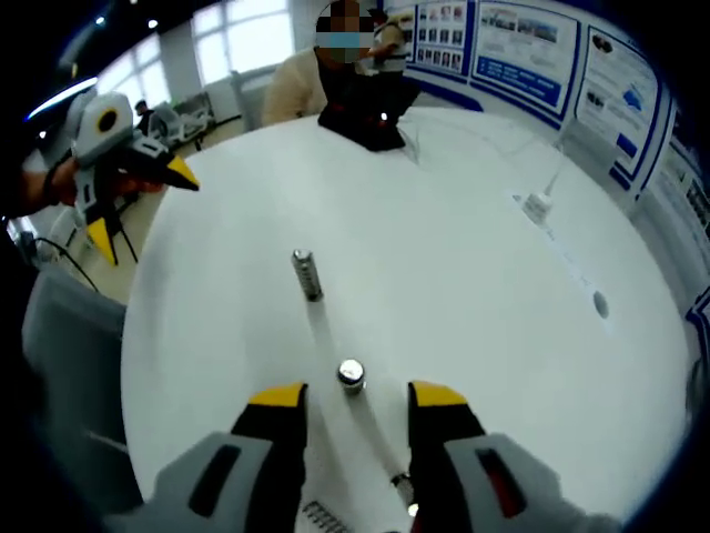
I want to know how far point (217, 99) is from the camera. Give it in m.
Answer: 2.553 meters.
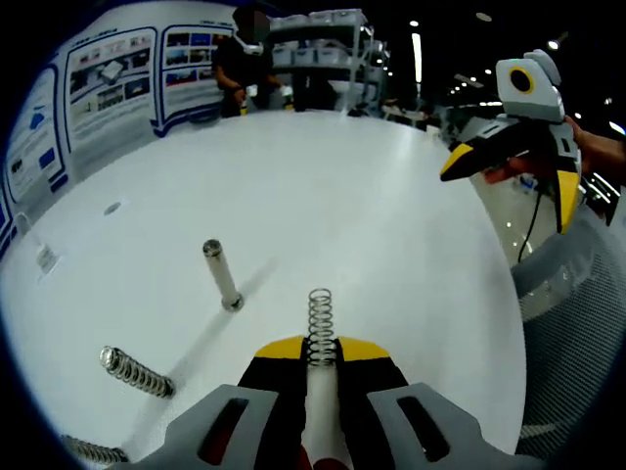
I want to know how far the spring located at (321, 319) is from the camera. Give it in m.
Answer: 0.134 meters.
